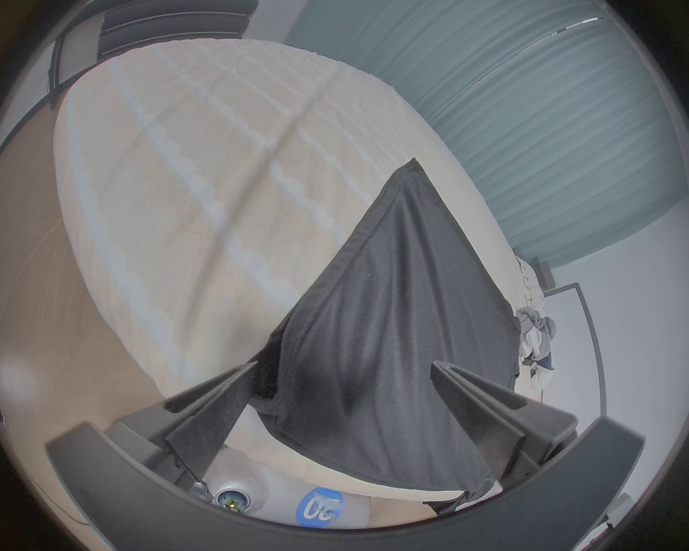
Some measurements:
Estimate how far from the lens the spot at x=224, y=319 is.
9.7 cm.
How far away from the viewer does the spot at x=238, y=385 sit?
6.8 cm.
depth check: the spot at x=433, y=351 vs the spot at x=278, y=205, which is farther
The spot at x=433, y=351.
Tell me if the spot at x=445, y=334 is farther away than the spot at x=393, y=148.
No.
